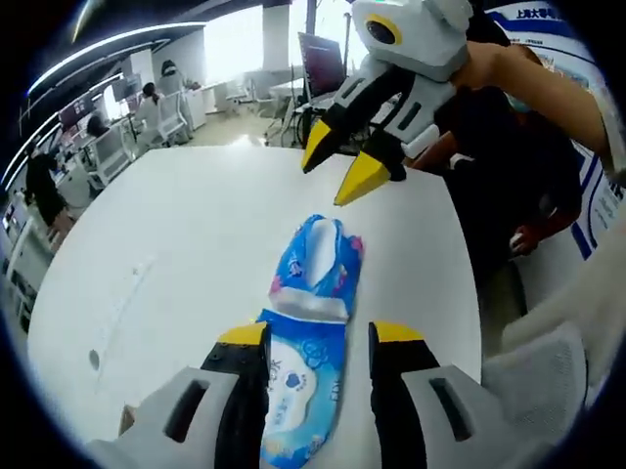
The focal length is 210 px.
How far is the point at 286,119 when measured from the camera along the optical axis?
201.6cm

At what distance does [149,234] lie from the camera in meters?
0.33

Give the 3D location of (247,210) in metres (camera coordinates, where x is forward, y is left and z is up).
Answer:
(0.378, 0.139, 0.043)

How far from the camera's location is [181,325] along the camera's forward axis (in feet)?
0.72

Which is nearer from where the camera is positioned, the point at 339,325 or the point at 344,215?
the point at 339,325

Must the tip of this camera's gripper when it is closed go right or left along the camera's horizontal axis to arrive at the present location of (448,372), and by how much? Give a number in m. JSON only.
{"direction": "right", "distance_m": 0.050}

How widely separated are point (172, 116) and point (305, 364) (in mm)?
2958

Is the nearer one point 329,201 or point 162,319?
point 162,319

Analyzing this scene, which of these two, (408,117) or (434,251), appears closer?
(408,117)

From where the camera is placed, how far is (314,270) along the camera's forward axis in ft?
0.76

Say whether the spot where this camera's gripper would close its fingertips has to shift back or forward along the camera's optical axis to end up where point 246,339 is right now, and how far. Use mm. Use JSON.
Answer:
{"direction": "back", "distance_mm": 40}

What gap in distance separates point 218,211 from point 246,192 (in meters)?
0.07

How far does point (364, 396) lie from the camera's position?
178 mm

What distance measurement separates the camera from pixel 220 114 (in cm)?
356.3

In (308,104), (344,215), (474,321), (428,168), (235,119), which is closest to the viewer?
(474,321)

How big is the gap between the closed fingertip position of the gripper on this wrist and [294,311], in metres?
0.10

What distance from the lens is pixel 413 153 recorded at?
0.415ft

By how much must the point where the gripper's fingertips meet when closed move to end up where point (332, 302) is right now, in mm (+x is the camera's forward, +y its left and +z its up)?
(99, -16, -28)

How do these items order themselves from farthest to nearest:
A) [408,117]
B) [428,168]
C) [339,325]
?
1. [428,168]
2. [339,325]
3. [408,117]

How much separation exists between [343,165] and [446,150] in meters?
0.59

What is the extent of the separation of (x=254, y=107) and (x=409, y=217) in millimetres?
4316

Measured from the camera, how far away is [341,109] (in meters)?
0.15

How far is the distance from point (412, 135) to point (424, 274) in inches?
9.43

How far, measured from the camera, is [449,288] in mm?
273

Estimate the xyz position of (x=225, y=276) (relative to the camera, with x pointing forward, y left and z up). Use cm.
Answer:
(28.2, 14.2, -6.5)

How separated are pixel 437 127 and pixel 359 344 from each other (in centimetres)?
24.0

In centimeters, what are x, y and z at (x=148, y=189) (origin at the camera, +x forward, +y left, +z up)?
(44.1, 50.6, 12.9)
